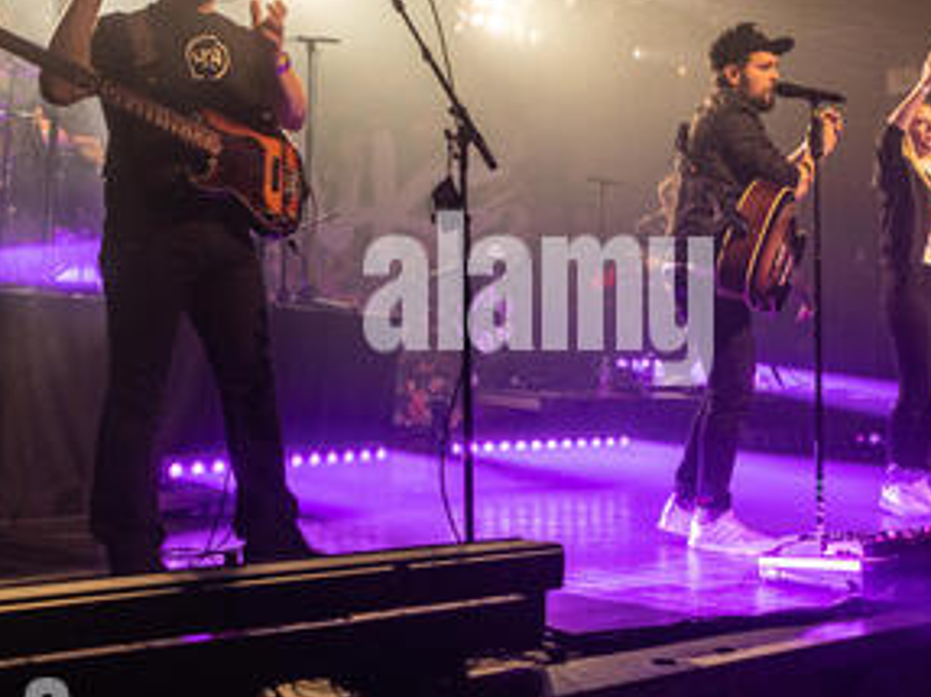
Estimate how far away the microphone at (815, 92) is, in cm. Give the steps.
Edges: (775, 86), (846, 102)
Actual span across the view ≈ 28.0 cm
Span in pixels = √((846 - 775)² + (102 - 86)²) = 73 px
Focal length ≈ 1060 px
Depth = focal length · actual span / span in pixels = 1060 · 28.0 / 73 = 406.6 cm
